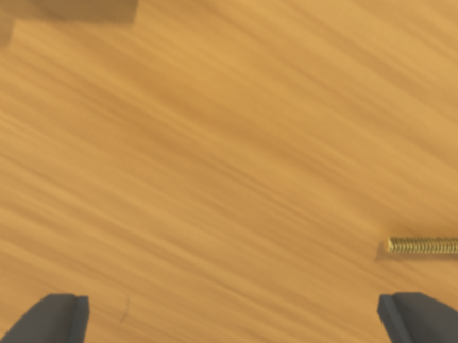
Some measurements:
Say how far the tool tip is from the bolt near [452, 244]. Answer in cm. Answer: 6.6
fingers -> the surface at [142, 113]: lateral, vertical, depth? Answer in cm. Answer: left by 1.9, up by 2.5, forward by 3.6
